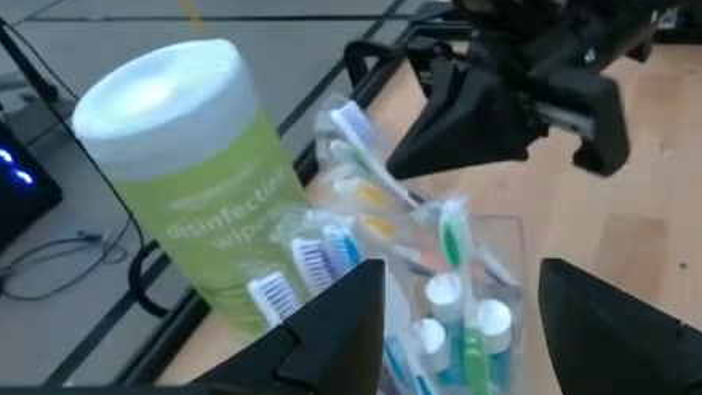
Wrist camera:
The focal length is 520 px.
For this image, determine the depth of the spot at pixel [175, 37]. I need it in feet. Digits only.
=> 11.2
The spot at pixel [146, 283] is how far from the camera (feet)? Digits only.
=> 5.8
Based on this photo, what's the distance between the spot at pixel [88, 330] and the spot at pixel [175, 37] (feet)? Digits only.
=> 7.2
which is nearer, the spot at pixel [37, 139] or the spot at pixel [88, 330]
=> spot at pixel [88, 330]
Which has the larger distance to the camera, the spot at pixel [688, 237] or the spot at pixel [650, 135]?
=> spot at pixel [650, 135]
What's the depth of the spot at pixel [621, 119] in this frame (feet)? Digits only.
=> 0.8
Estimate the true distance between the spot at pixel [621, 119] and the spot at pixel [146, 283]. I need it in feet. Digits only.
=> 5.8
